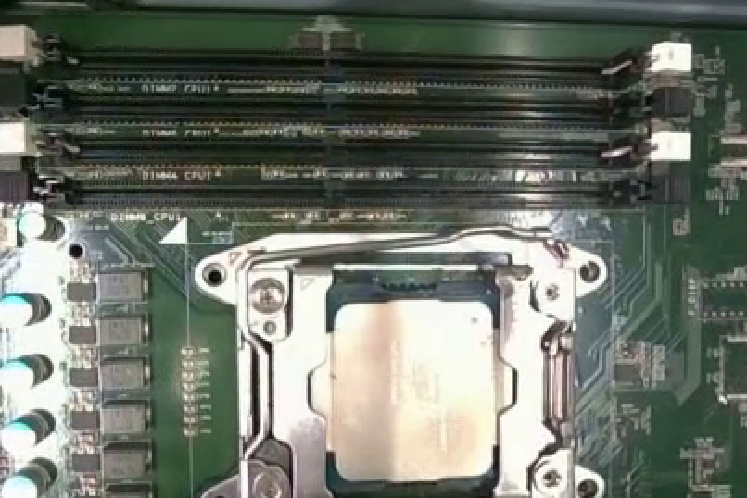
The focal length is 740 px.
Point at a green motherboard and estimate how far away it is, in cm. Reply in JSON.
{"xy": [736, 387], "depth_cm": 19.5}
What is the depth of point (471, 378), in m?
0.18
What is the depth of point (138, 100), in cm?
17.2
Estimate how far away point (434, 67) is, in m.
0.18
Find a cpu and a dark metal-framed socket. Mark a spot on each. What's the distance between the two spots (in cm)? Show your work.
Cpu: pixel (408, 398), depth ≈ 17.7 cm
Dark metal-framed socket: pixel (262, 408), depth ≈ 17.7 cm
Difference across the image ≈ 3.5 cm
Depth difference = 17.7 - 17.7 = 0.0 cm
Straight-line distance = √(difference across the image² + depth difference²) = √(3.5² + 0.0²) = 3.5 cm
